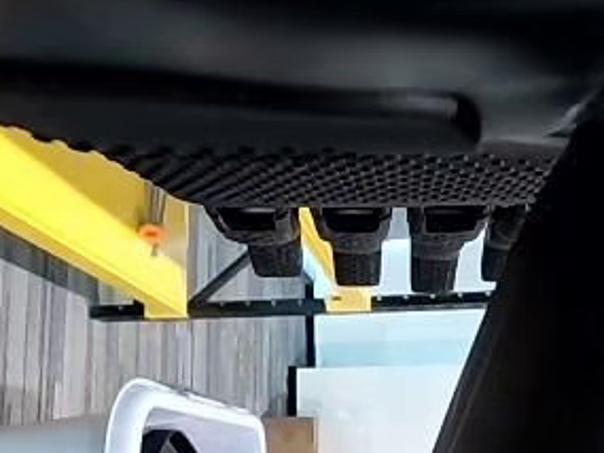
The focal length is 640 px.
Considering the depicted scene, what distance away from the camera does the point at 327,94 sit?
5.9 centimetres

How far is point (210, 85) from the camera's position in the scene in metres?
0.061

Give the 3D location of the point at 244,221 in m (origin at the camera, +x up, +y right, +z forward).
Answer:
(0.001, -0.011, 0.135)

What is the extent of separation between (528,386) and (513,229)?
0.078 m

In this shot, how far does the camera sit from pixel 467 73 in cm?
5.5

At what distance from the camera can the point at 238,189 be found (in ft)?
0.324

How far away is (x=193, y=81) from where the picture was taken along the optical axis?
6.1cm

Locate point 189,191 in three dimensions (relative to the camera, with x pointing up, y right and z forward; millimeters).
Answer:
(5, -16, 100)

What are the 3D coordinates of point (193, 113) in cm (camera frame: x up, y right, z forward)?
(1.0, -1.0, 6.5)

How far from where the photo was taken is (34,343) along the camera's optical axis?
3.968 ft

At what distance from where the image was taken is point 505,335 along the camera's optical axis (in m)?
0.064

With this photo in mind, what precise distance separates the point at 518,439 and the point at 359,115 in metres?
0.035

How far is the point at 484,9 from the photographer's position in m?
0.050

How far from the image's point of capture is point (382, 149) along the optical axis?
0.065 m

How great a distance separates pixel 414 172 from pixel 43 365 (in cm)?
126.8

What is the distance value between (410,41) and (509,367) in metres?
0.032

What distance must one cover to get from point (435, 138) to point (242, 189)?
0.140 ft
